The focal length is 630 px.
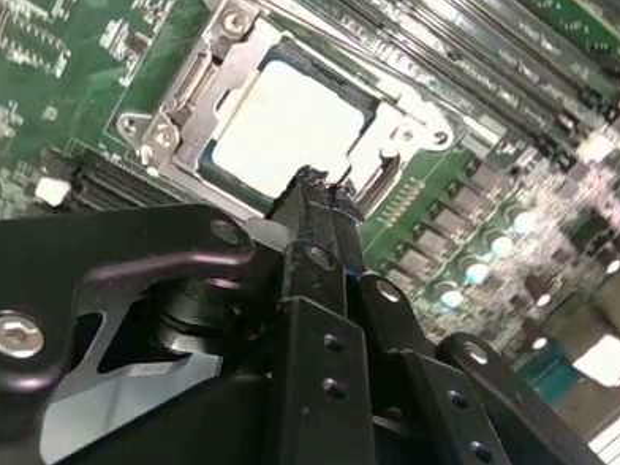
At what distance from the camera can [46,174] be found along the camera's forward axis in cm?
20.5

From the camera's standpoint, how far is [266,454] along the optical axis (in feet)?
0.230

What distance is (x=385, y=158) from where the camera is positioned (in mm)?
227

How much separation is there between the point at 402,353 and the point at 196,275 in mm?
36

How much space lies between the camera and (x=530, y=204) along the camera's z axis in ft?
0.791

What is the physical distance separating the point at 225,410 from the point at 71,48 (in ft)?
0.543

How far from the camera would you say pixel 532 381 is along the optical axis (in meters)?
0.278

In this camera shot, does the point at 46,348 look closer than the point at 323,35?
Yes

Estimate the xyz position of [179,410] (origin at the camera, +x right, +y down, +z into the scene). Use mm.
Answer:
(-16, 22, 74)

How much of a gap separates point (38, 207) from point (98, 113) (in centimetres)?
3.9

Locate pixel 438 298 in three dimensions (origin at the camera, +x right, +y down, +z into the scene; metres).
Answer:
(0.051, 0.026, 0.254)

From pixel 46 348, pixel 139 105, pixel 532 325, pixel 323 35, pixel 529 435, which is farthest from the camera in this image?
pixel 532 325

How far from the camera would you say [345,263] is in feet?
0.434

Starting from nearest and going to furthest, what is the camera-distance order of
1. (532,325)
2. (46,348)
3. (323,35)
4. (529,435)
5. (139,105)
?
(46,348)
(529,435)
(323,35)
(139,105)
(532,325)

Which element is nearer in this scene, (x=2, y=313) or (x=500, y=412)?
(x=2, y=313)

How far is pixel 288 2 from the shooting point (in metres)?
0.199

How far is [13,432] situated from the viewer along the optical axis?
67mm

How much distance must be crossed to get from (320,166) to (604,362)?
132 millimetres

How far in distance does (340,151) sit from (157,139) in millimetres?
63

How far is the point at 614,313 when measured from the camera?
0.247 metres

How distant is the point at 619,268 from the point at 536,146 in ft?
0.227

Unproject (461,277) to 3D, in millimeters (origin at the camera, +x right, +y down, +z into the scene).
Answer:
(60, 18, 253)

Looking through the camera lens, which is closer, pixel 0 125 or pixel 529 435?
pixel 529 435
